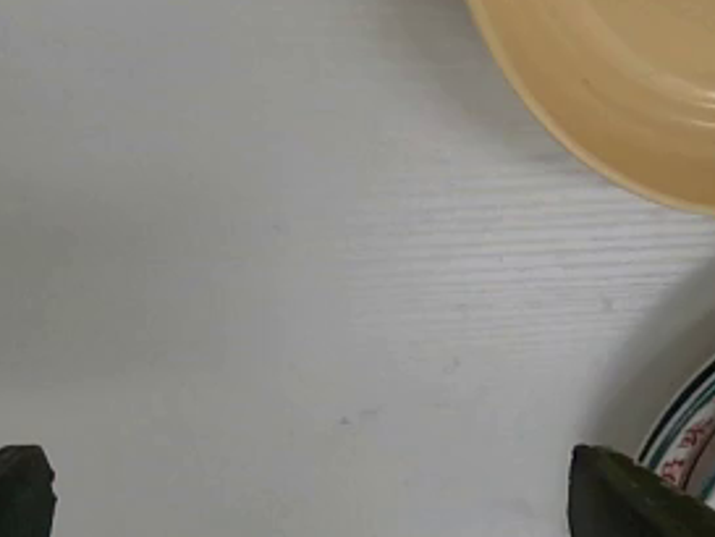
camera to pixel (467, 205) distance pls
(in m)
Looks like 0.298 metres.

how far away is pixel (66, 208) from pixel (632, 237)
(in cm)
My estimate is 16.5 centimetres.

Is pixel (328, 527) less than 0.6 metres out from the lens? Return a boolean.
True

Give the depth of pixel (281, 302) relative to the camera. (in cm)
Maybe 30.3 centimetres.

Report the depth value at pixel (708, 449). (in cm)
Around 32.8 centimetres.

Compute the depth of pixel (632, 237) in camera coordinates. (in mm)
Estimated at 310 millimetres.

